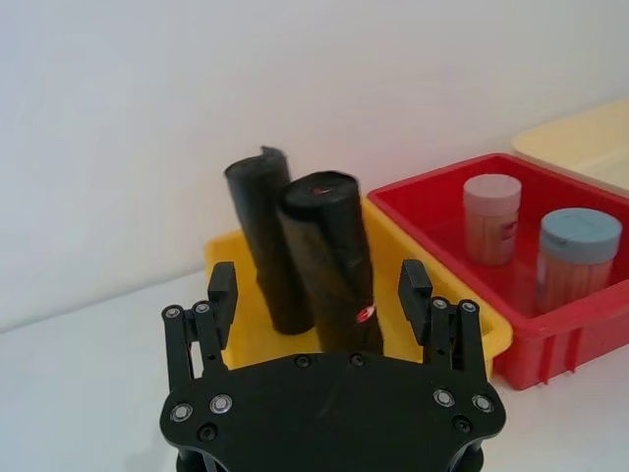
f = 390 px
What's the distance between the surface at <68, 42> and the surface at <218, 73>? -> About 13 centimetres.
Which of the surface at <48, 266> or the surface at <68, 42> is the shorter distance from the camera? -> The surface at <68, 42>.
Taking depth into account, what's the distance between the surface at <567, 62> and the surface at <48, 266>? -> About 71 centimetres.
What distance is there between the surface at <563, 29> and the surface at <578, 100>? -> About 11 centimetres.
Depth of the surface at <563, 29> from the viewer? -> About 50 centimetres.
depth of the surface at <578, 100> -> About 56 centimetres.
